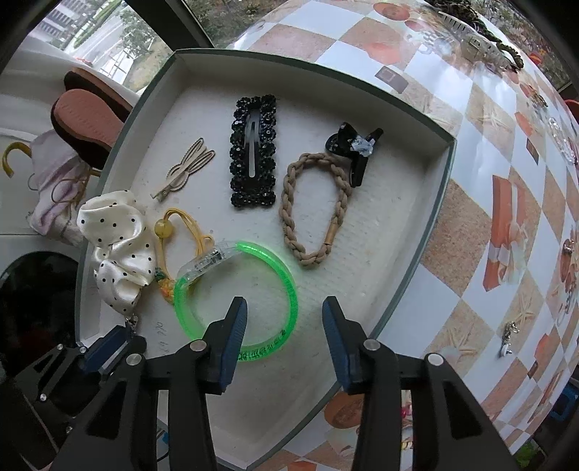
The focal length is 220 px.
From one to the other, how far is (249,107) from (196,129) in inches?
1.75

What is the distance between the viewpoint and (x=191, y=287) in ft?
0.470

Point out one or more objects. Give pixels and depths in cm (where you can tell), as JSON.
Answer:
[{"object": "white tray", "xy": [416, 120], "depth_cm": 9.5}, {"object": "desk", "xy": [489, 181]}, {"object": "green bangle", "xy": [290, 290]}]

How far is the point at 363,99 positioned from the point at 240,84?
9.1cm

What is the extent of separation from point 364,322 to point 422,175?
0.102 m

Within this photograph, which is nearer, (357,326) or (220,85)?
(357,326)

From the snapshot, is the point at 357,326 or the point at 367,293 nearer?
the point at 357,326

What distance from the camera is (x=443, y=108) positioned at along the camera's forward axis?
0.383ft

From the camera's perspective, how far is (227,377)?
71 mm

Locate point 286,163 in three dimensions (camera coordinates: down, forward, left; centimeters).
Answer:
(-5.2, 13.2, -0.2)

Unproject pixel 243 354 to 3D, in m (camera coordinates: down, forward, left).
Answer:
(0.068, 0.129, 0.026)

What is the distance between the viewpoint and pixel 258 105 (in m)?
0.128

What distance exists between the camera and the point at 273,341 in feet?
0.426

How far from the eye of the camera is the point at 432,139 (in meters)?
0.098

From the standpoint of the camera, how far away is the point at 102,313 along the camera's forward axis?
0.540 ft

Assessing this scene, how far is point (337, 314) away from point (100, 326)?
0.238 meters

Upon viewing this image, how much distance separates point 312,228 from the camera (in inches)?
5.16
